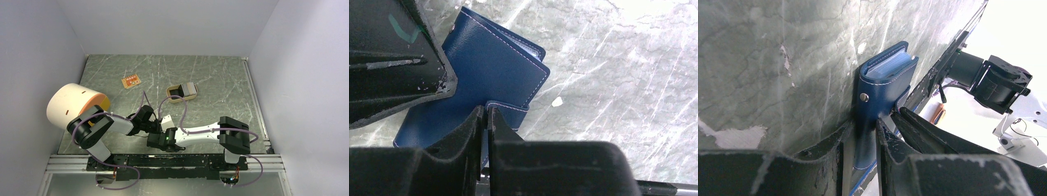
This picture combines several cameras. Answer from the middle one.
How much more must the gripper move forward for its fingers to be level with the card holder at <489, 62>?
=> About 25 mm.
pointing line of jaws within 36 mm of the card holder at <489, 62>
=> Yes.
